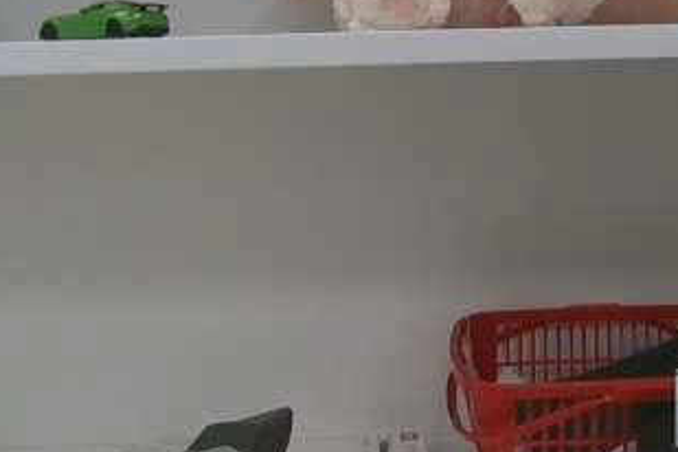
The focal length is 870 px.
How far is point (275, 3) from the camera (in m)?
0.697
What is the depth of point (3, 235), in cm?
72.8
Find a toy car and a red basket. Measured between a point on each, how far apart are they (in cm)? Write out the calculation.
Toy car: at (113, 18), depth ≈ 51.0 cm
Red basket: at (551, 439), depth ≈ 58.7 cm
Offset across the image ≈ 38.0 cm
Depth offset = 58.7 - 51.0 = 7.7 cm
Straight-line distance = √(offset across the image² + depth offset²) = √(38.0² + 7.7²) = 38.8 cm
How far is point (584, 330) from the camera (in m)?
0.746
